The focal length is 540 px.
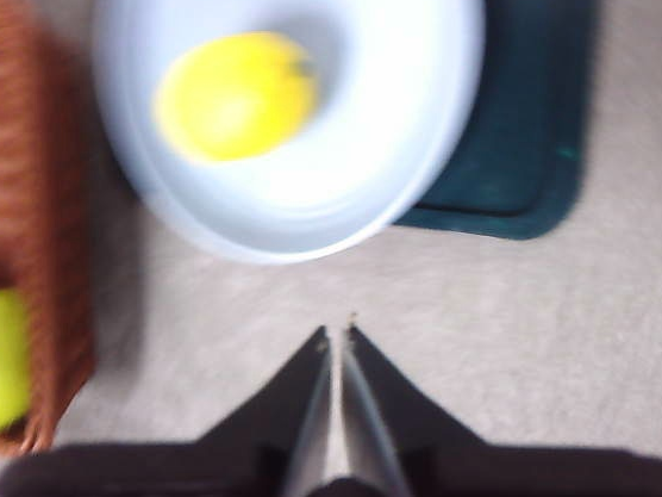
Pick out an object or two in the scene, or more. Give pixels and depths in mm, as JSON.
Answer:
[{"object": "lemon", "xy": [235, 94], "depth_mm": 219}, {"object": "plate", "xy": [411, 94], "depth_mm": 231}]

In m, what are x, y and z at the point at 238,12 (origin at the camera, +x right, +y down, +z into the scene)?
(-0.046, -0.119, 0.268)

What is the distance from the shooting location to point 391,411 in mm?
89

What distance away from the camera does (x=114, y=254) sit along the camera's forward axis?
35.1 cm

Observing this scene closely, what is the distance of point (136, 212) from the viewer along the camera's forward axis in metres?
0.337

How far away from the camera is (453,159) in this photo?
23.6 centimetres

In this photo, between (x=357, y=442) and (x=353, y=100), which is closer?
(x=357, y=442)

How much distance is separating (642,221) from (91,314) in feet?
1.069

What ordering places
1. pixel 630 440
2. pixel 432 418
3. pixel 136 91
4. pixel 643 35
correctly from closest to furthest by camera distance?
1. pixel 432 418
2. pixel 643 35
3. pixel 630 440
4. pixel 136 91

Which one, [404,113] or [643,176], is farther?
[404,113]

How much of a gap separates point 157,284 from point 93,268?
0.057 metres

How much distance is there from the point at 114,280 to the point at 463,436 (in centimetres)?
31.8

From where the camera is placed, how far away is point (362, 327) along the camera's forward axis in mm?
276

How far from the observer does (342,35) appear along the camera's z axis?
0.244 m

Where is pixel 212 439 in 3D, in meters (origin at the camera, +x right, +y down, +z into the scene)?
(-0.017, 0.028, 0.079)

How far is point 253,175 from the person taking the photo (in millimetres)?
279

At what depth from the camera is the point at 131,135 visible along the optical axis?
0.949 ft

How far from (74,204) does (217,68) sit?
174mm
